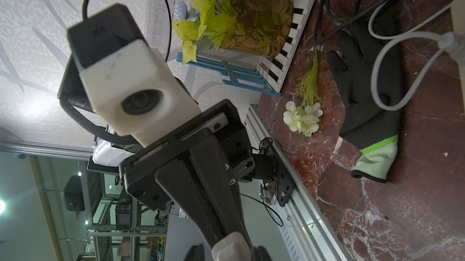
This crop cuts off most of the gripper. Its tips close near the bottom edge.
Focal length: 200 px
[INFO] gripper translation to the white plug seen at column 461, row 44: Right by 0.184 m, up by 0.080 m, forward by 0.111 m
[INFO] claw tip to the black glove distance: 0.281 m
